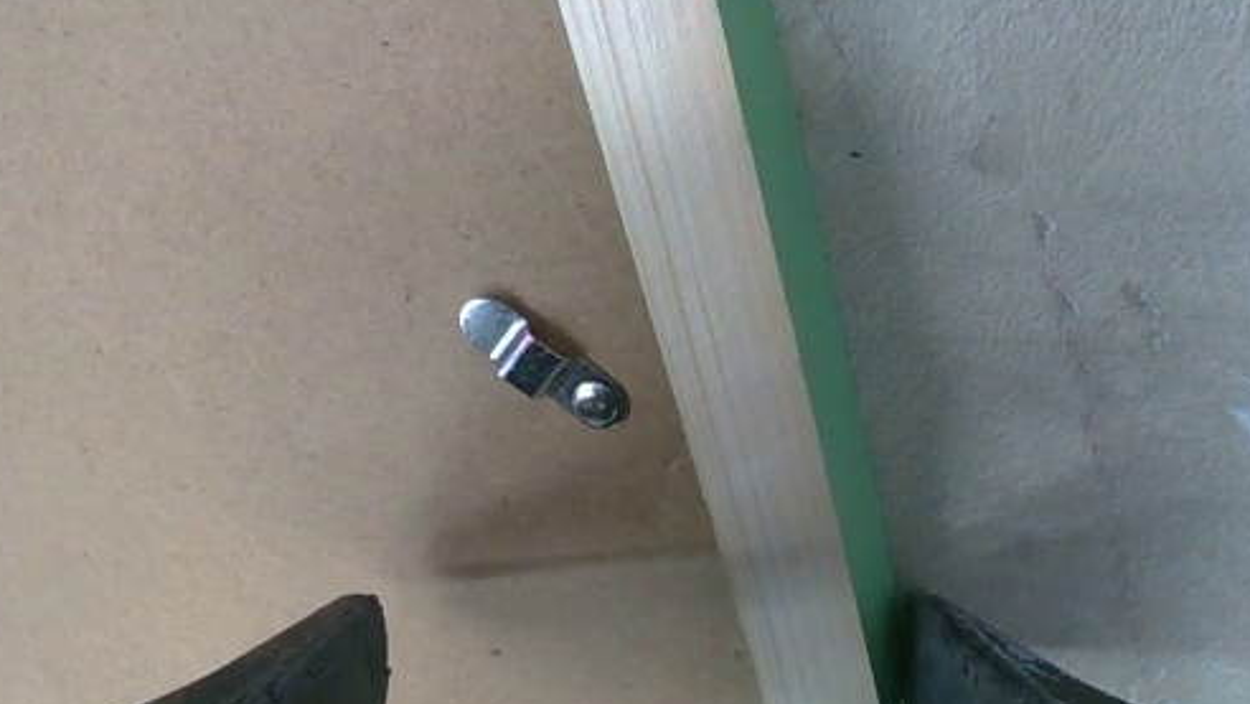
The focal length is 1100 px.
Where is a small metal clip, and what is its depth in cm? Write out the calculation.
Location: (539, 369)
Edge pixels: (460, 310), (618, 421)
Span in the image = sqrt((618 - 460)**2 + (421 - 310)**2) = 193 px
Real span ~ 2.6 cm
Depth = focal length * real span / span in the image = 1100 * 2.6 / 193 = 14.8 cm
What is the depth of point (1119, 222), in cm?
11.7
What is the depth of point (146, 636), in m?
0.211
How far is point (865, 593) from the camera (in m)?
0.131
